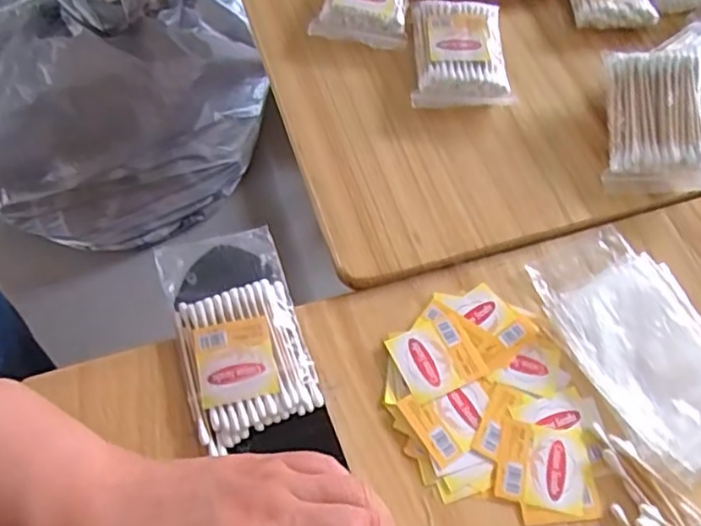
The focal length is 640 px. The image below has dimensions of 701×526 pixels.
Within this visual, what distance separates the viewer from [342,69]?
422 mm

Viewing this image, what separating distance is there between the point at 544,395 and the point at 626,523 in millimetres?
69

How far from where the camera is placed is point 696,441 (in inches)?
12.28

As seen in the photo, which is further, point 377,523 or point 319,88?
point 319,88

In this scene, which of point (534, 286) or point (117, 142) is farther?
point (117, 142)

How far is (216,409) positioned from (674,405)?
23.0 cm

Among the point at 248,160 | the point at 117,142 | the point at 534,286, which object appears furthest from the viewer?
the point at 248,160

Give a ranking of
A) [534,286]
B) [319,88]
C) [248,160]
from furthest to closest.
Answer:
[248,160] → [319,88] → [534,286]

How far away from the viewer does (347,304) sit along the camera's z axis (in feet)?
1.158

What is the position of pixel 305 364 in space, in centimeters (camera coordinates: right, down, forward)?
(-2.3, 5.3, 33.2)

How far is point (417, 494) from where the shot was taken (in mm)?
308

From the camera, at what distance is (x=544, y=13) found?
0.449 metres

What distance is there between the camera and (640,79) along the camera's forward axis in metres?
0.390

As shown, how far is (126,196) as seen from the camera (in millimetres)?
895

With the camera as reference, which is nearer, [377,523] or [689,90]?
[377,523]

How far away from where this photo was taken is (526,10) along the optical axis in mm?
448

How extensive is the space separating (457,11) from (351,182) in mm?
148

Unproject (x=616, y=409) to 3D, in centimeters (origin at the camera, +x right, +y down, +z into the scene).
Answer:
(13.4, 7.4, 32.1)

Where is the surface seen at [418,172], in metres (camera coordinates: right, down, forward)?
(0.041, -0.055, 0.388)

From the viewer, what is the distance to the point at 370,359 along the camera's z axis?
338 millimetres

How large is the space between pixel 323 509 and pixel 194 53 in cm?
73.0

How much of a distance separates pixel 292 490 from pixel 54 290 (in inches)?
30.46

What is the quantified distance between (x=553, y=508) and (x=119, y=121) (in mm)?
709
